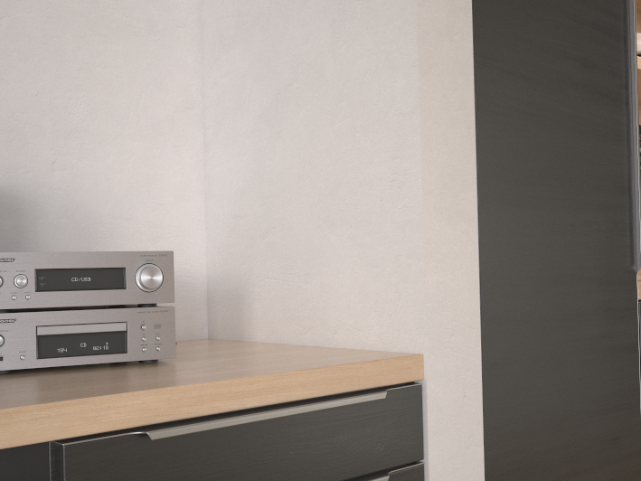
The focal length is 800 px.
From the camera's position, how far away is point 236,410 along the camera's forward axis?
106 cm

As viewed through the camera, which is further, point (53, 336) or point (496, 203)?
point (496, 203)

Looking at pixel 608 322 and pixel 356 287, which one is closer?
pixel 356 287

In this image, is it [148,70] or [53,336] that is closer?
[53,336]

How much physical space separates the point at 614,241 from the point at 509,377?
0.48 metres

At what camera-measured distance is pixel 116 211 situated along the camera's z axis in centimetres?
159

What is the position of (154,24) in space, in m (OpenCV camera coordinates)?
(-0.35, -0.45, 1.67)

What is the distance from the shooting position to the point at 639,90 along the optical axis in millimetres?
2935

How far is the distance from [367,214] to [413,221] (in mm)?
104

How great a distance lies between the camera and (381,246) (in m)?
1.36

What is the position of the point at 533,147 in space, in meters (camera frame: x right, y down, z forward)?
(0.40, -0.18, 1.54)

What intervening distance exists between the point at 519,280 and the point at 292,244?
427mm

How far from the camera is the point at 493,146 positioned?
1.45 metres

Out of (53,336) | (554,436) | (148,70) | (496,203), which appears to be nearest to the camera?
(53,336)

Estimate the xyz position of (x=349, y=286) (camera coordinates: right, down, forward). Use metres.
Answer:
(0.05, 0.08, 1.42)

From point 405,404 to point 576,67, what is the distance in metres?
0.83

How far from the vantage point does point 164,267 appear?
124 cm

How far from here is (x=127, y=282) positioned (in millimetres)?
1208

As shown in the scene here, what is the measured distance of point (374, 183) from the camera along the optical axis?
4.52ft

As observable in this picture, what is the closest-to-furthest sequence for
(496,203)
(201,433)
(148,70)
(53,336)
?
(201,433) < (53,336) < (496,203) < (148,70)

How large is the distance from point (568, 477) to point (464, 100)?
0.77 metres

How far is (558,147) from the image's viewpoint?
1.60m

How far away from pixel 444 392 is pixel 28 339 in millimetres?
658
